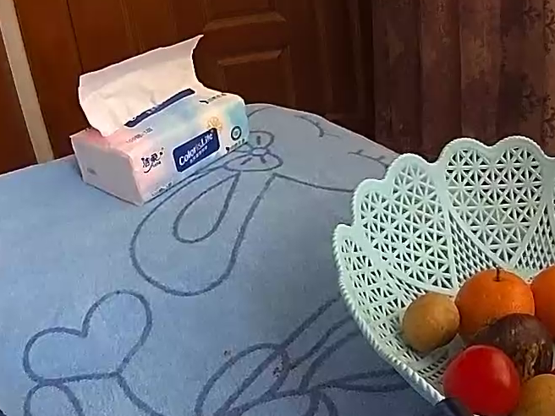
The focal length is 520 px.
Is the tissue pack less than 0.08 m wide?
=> no
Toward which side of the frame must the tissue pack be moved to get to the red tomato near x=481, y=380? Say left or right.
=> right
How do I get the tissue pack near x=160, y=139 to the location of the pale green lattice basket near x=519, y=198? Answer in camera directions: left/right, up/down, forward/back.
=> 0.223 m right / 0.054 m down / 0.115 m back
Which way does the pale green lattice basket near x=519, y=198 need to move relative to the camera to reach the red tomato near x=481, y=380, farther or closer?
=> closer
